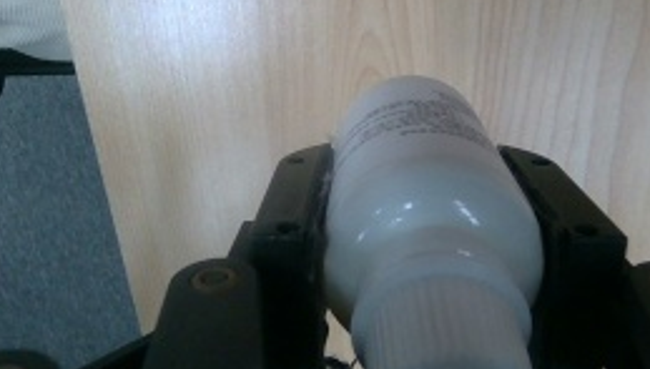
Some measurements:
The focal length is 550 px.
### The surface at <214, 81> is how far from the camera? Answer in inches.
It's roughly 9.3 inches from the lens.

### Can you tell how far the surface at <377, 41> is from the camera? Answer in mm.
Its depth is about 225 millimetres.

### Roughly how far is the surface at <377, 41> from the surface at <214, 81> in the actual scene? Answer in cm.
Estimated: 7.2 centimetres.

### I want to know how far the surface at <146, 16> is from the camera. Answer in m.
0.225 metres from the camera.

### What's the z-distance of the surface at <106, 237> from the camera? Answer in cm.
About 97.5 centimetres from the camera.

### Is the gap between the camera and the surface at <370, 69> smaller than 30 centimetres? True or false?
True

